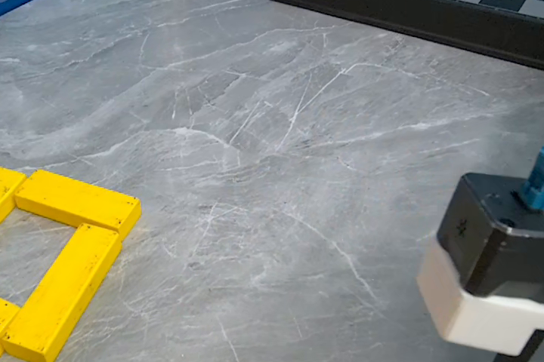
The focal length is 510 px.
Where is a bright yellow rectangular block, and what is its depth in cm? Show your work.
Location: (39, 331)
Edges: (22, 358), (101, 227)
Apparent size = √((101 - 22)² + (358 - 227)²) = 153 px
Real size ≈ 9.2 cm
Depth = focal length × real size / apparent size = 510 × 9.2 / 153 = 30.7 cm
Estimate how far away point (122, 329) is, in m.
0.30
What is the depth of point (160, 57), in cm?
53.1
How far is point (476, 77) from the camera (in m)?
0.47
